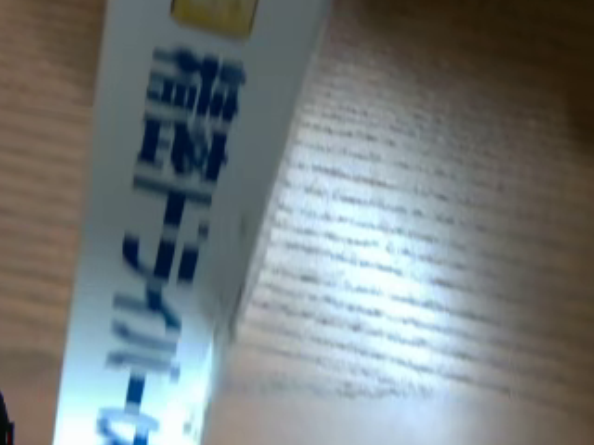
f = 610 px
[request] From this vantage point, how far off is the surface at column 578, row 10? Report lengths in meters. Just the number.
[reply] 0.126
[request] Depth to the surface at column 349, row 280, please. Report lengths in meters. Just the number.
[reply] 0.161
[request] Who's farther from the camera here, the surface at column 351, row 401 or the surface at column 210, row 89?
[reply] surface at column 351, row 401
